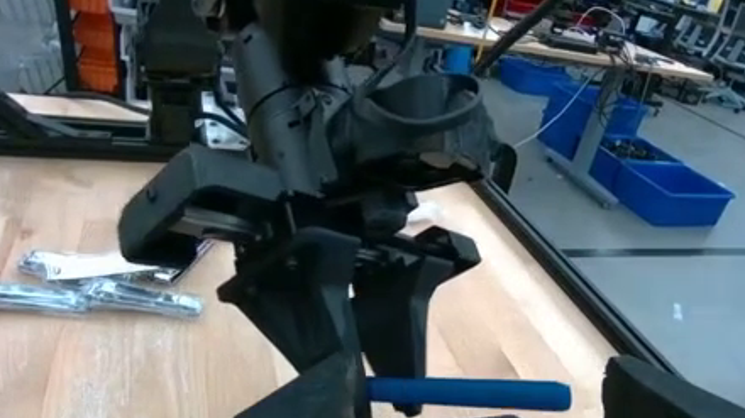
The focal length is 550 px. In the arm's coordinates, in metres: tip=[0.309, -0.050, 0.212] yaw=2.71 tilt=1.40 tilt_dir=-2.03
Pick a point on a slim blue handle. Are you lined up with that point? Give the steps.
Slim blue handle: pixel (391, 393)
Going straight down, the gripper lands: below the picture
Gap right in the picture ≈ -0.009 m
Gap up in the picture ≈ 0.085 m
Picture right, in the arm's axes = (cos(yaw), sin(yaw)) = (cos(2.71), sin(2.71)) = (-0.908, 0.418)
Picture up, in the arm's axes = (-sin(yaw), cos(yaw)) = (-0.418, -0.908)
Move = gap right × picture right + gap up × picture up = -0.009 × (-0.908, 0.418) + 0.085 × (-0.418, -0.908) = (-0.027, -0.081) m
New position = tip + move = (0.309, -0.050) + (-0.027, -0.081) = (0.282, -0.131) m
Length of the move = √((-0.027)² + (-0.081)²) = 0.085 m
Lined up (within 0.02 m)? 0.085 ≥ 0.02, so no
